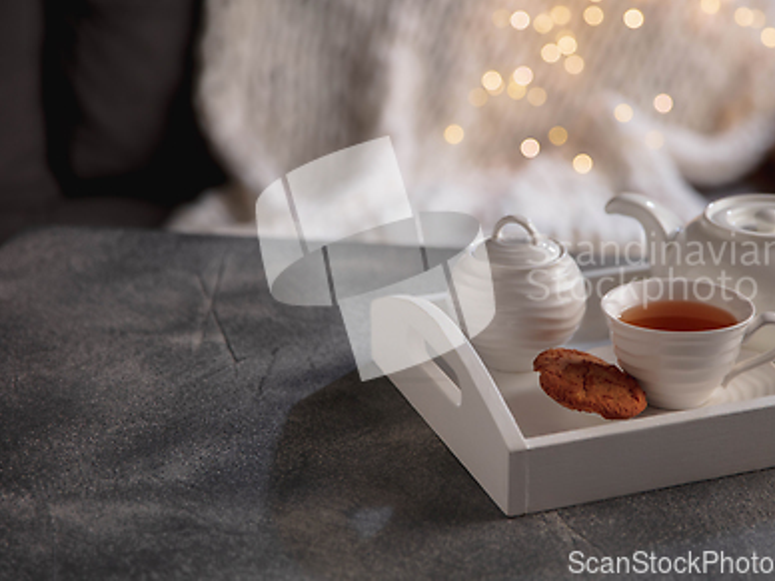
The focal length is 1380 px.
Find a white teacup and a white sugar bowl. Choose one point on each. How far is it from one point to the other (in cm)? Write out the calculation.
White teacup: at (686, 350), depth ~ 87.1 cm
White sugar bowl: at (518, 296), depth ~ 92.9 cm
Difference across the image ~ 10.9 cm
Depth difference = 92.9 - 87.1 = 5.8 cm
Distance = sqrt(difference across the image**2 + depth difference**2) = sqrt(10.9**2 + 5.8**2) = 12.3 cm
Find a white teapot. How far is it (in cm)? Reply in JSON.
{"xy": [774, 258], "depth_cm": 95.0}
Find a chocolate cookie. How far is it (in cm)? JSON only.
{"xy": [588, 384], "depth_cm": 88.2}
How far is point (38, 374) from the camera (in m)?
0.99
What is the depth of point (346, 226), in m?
1.12
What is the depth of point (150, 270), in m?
1.17
